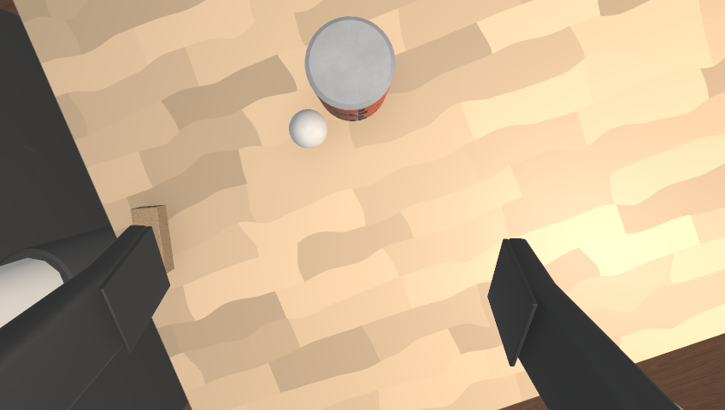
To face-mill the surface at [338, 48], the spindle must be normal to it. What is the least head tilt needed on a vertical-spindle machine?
about 0 deg
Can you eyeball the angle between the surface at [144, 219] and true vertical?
about 90 deg
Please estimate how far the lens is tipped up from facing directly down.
about 7 deg
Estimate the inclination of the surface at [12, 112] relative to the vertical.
about 0 deg
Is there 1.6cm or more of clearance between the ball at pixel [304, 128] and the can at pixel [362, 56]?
no
